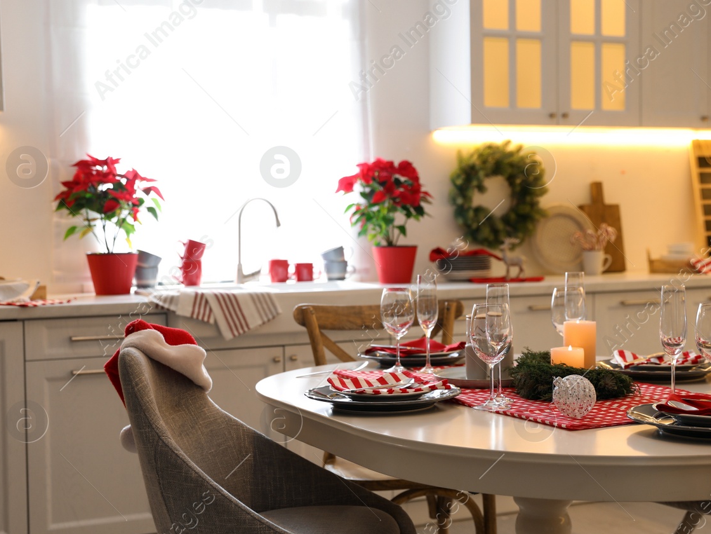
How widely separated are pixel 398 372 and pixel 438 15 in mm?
2499

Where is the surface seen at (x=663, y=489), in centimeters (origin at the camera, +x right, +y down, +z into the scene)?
(43, 31, 123)

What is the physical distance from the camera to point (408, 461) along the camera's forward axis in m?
1.41

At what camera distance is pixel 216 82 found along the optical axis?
12.1 feet

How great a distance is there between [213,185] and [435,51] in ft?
3.80

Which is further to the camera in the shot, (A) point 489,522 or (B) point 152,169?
(B) point 152,169

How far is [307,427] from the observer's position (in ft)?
5.53

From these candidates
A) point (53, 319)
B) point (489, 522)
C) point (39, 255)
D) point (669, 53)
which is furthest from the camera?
point (669, 53)

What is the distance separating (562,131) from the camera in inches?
164

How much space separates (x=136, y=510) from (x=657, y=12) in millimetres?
3063

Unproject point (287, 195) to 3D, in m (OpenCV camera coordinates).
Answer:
(-0.28, -0.30, 3.81)

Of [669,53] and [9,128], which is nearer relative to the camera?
[9,128]

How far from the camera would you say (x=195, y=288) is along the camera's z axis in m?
3.28

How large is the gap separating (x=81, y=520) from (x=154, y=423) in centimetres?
167

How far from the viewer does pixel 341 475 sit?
2.22 meters

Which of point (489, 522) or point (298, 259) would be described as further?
point (298, 259)

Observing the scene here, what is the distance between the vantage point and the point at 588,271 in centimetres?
411

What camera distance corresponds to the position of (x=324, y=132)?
12.7 ft

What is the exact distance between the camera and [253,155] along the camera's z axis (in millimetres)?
3756

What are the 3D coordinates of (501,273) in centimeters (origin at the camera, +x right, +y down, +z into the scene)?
(66, 3, 401)

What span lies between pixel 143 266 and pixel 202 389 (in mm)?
1710

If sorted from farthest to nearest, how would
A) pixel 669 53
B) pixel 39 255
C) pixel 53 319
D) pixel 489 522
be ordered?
pixel 669 53 > pixel 39 255 > pixel 53 319 > pixel 489 522

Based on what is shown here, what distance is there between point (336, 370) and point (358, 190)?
1834mm
